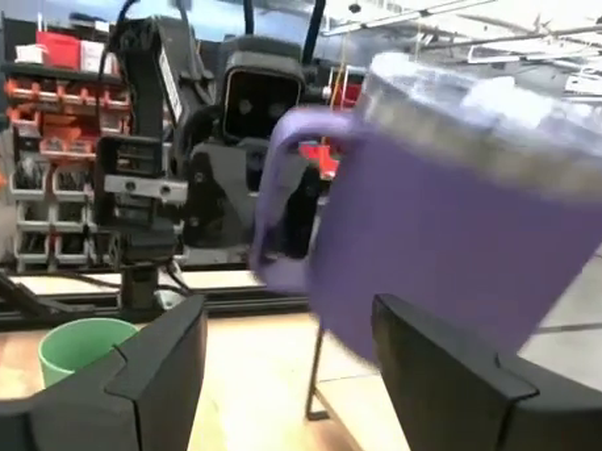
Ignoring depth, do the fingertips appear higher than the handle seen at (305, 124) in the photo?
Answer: no
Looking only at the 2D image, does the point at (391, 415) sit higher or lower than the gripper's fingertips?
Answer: lower
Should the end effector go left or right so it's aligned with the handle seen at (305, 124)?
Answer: right
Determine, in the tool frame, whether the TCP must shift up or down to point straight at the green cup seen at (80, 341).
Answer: down
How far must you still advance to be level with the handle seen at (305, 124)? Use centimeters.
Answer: about 6.5 centimeters
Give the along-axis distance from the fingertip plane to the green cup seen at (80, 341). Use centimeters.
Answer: about 23.0 centimeters
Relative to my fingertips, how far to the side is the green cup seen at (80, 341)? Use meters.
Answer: 0.162 meters left
